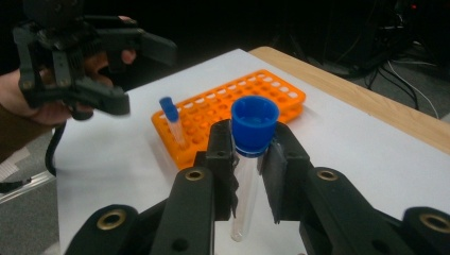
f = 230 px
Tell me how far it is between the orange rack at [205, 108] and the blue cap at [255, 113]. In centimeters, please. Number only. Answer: 31.3
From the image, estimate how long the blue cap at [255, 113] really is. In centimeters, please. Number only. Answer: 2.1
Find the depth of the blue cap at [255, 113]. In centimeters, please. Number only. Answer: 8.2
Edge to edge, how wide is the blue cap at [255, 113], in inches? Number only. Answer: 0.6
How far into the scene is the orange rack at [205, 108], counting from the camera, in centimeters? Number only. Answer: 39.1
